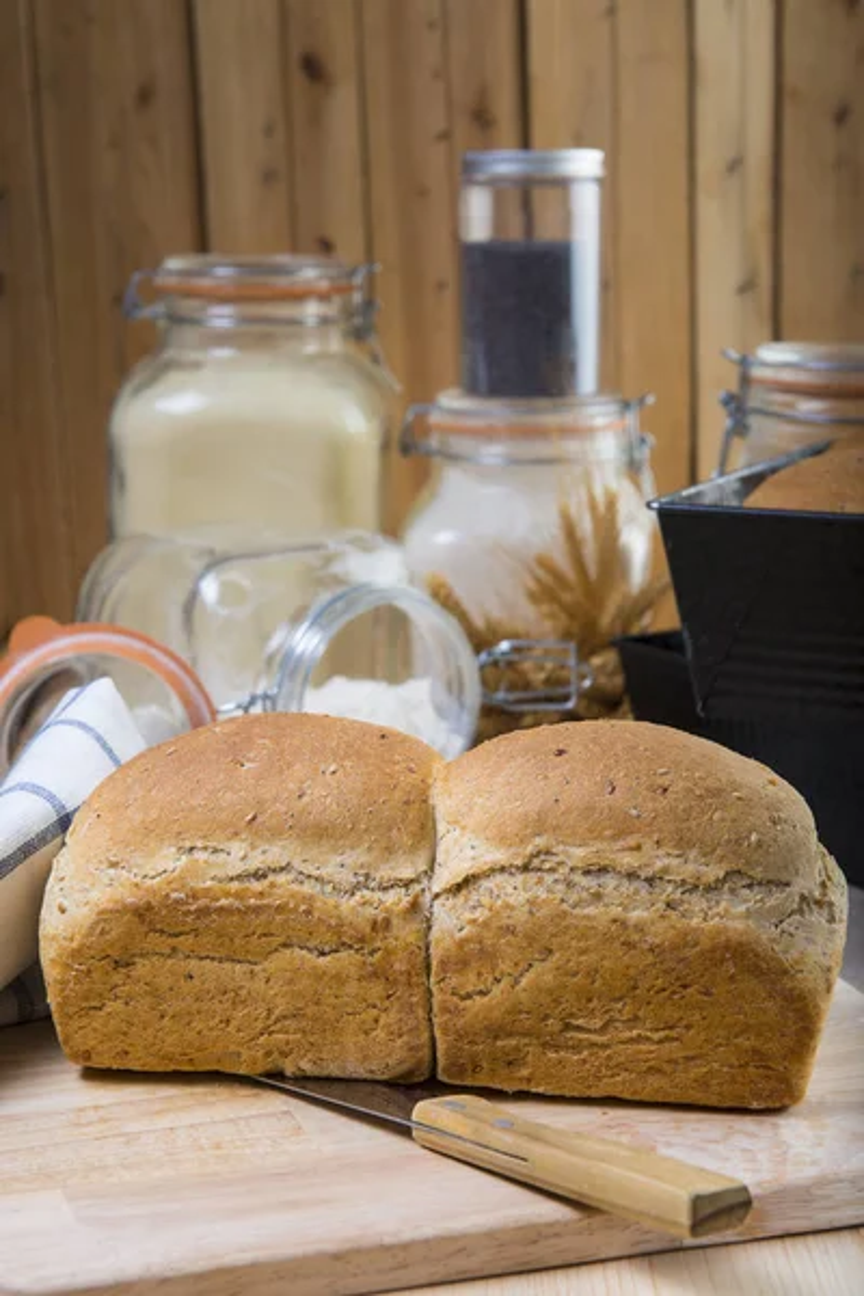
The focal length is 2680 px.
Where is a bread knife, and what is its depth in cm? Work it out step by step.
Position in the image: (543, 1154)
Edge pixels: (249, 1076), (746, 1215)
Span in the image = √((746 − 249)² + (1215 − 1076)²) = 516 px
Actual span ≈ 14.0 cm
Depth = focal length × actual span ÷ span in the image = 2680 × 14.0 ÷ 516 = 72.7 cm
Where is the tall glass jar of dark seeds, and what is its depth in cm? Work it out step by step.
Position in the image: (530, 273)
Edge pixels: (528, 398), (532, 150)
Span in the image = √((532 − 528)² + (398 − 150)²) = 248 px
Actual span ≈ 10.6 cm
Depth = focal length × actual span ÷ span in the image = 2680 × 10.6 ÷ 248 = 114.5 cm
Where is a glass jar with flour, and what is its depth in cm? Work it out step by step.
Position in the image: (251, 402)
Edge pixels: (178, 534), (327, 260)
Span in the image = √((327 − 178)² + (534 − 260)²) = 312 px
Actual span ≈ 13.8 cm
Depth = focal length × actual span ÷ span in the image = 2680 × 13.8 ÷ 312 = 118.5 cm
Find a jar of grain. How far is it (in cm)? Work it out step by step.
Position in the image: (536, 534)
Edge pixels: (502, 405), (584, 716)
Span in the image = √((584 − 502)² + (716 − 405)²) = 322 px
Actual span ≈ 13.1 cm
Depth = focal length × actual span ÷ span in the image = 2680 × 13.1 ÷ 322 = 109.0 cm
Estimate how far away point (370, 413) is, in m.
1.197
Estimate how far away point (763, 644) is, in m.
0.901
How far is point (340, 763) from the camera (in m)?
0.813
